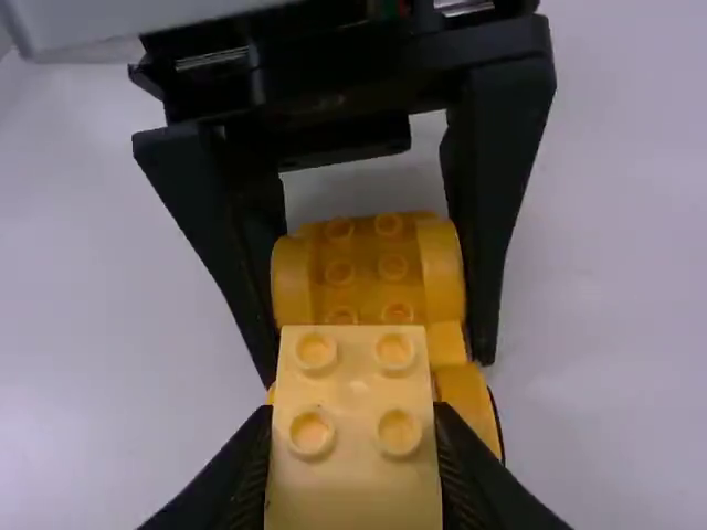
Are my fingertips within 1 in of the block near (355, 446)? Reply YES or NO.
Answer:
YES
